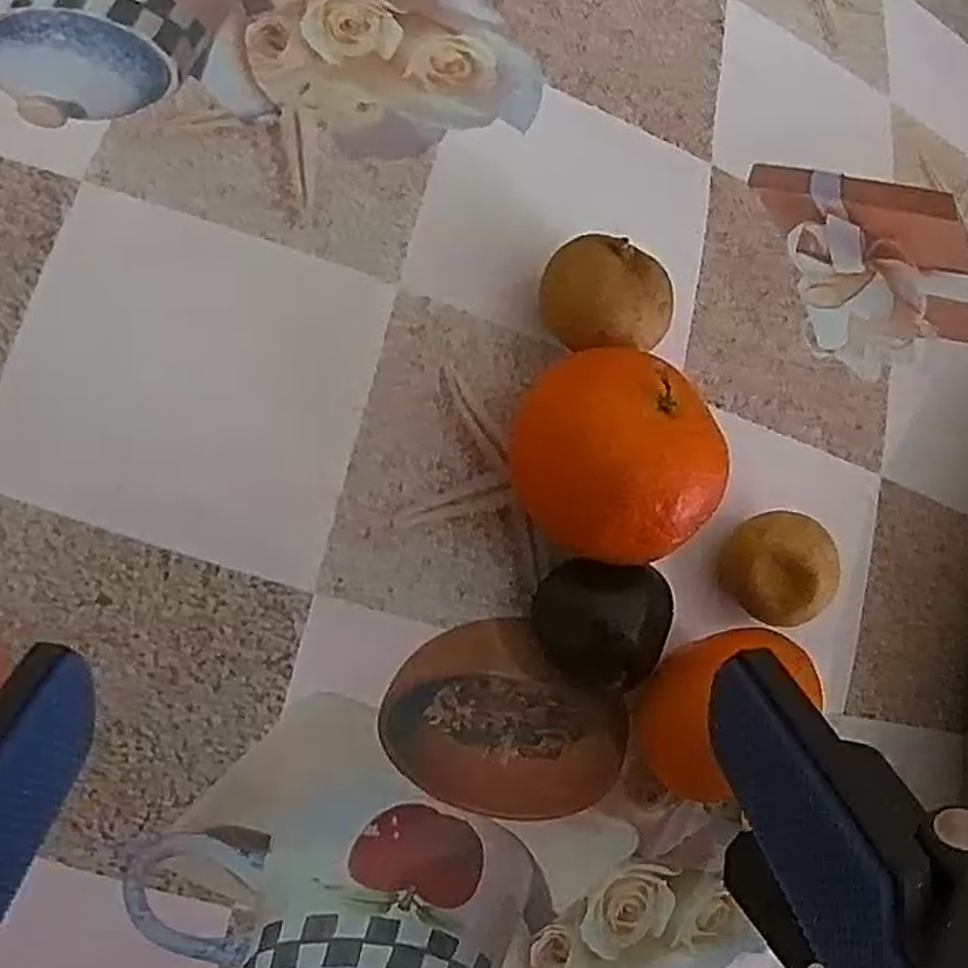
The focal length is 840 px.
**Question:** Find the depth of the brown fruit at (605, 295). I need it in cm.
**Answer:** 15.3 centimeters.

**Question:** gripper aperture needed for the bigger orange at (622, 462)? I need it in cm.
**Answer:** 3.9 centimeters.

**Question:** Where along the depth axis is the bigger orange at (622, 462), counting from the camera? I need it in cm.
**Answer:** 13.6 centimeters.

